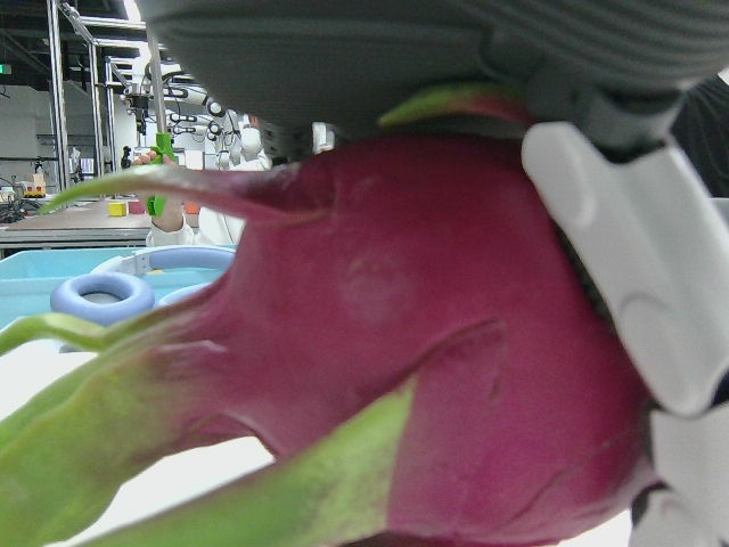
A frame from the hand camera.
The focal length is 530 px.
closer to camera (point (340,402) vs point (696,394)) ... Point (696,394).
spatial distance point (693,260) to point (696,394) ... 1.9 centimeters.
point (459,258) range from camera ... 9.3 centimeters.
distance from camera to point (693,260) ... 7.1 centimeters.
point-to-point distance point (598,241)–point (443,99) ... 3.5 centimeters.
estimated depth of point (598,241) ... 7.8 centimeters.
